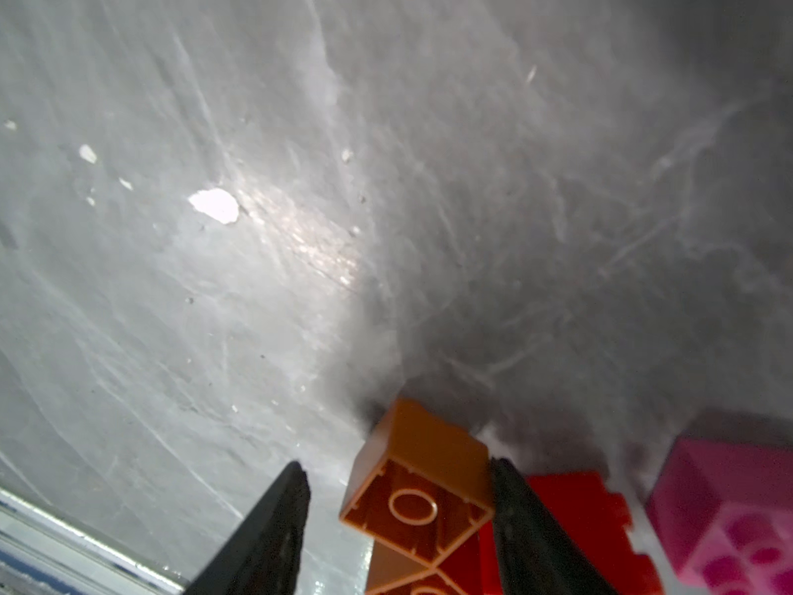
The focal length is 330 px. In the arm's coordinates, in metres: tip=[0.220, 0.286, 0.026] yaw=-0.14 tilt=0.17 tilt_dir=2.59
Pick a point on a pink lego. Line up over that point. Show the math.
Pink lego: pixel (747, 513)
Going straight down, the gripper lands at: (402, 483)
Offset right in the picture ~ 0.084 m
Offset up in the picture ~ 0.007 m (as if seen from straight overhead; perspective puts the point's pixel below the landing spot)
Picture right, in the arm's axes = (cos(yaw), sin(yaw)) = (cos(-0.14), sin(-0.14)) = (0.990, -0.140)
Picture up, in the arm's axes = (-sin(yaw), cos(yaw)) = (0.140, 0.990)
Move = offset right * picture right + offset up * picture up = 0.084 * (0.990, -0.140) + 0.007 * (0.140, 0.990) = (0.084, -0.005) m
Target = tip + move = (0.220, 0.286) + (0.084, -0.005) = (0.304, 0.281) m
Length of the move = sqrt(0.084**2 + (-0.005)**2) = 0.084 m
Already lined up (within 0.02 m)? 0.084 >= 0.02, so no
